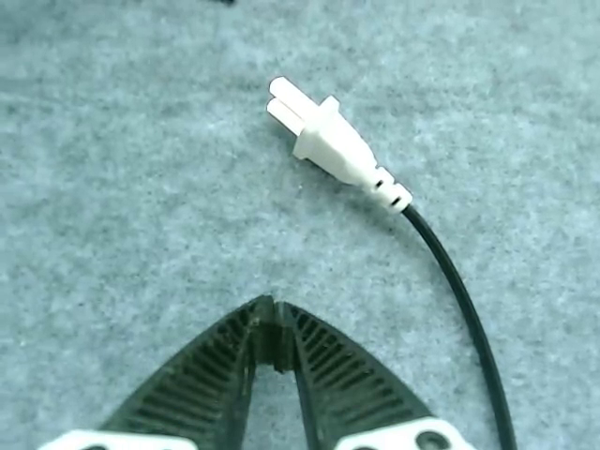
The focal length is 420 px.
Query: Compute the depth of the loose plug located at [333, 144] in camera coordinates.
Result: 12.1 cm.
Query: Need depth of the point at [475, 98] from the camera.
Result: 14.8 cm.
Query: Not the pixel distance, the real one: how far is the point at [221, 172] from the loose plug located at [333, 144]?
Result: 3.9 cm.
Query: The point at [157, 282] — depth?
Result: 12.8 cm.
Query: Tell me the distance between the camera and the point at [221, 172].
Result: 13.6 cm.
Query: dist the point at [104, 391] to the point at [318, 257]?
Result: 7.3 cm.
